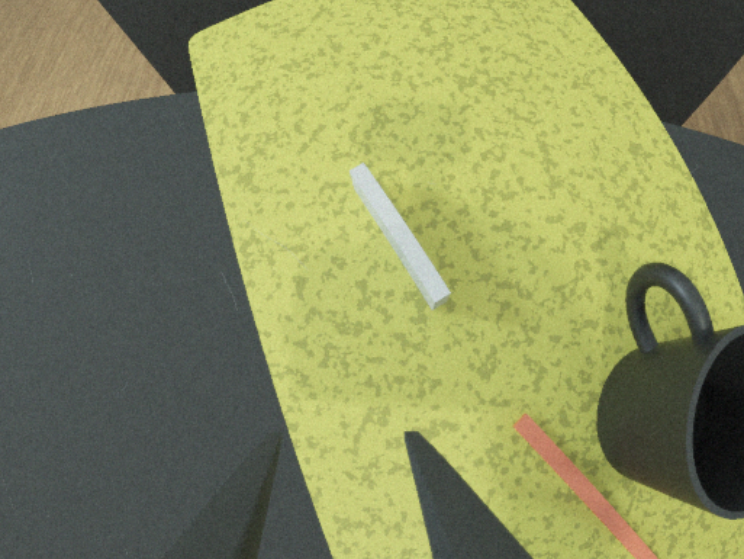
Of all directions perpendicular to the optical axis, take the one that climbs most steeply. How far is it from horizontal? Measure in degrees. 14
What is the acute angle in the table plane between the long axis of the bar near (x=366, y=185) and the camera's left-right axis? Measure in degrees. 59
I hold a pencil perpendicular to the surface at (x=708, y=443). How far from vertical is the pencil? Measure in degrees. 90
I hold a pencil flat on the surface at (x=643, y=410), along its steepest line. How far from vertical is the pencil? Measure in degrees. 0
